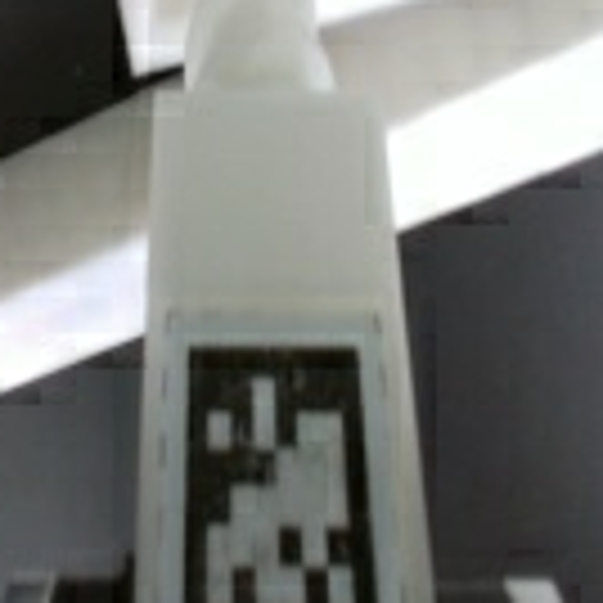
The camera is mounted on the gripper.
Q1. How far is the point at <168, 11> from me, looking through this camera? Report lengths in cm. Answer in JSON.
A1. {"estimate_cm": 14.1}

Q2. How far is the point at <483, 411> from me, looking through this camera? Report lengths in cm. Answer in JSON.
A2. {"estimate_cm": 27.1}

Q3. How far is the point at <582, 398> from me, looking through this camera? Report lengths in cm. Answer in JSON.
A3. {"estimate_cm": 27.1}

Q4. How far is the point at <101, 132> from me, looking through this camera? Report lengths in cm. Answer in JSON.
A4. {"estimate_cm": 18.6}

